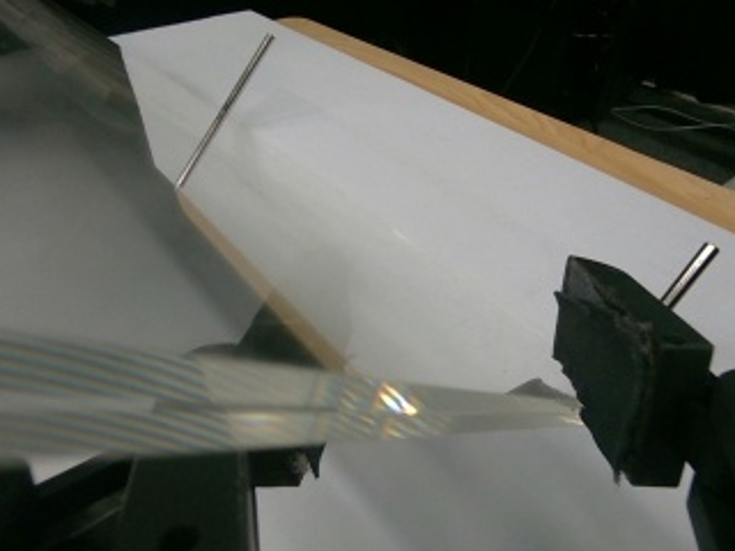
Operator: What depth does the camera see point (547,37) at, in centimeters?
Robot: It's 145.8 cm away.
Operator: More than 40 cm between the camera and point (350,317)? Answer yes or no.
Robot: no
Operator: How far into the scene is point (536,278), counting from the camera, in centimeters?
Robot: I'd say 24.5 cm.
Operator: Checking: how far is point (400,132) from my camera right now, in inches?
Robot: It's 14.3 in away.
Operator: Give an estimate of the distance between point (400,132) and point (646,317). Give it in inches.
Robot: approx 12.2 in
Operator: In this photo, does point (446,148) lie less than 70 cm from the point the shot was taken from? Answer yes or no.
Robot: yes
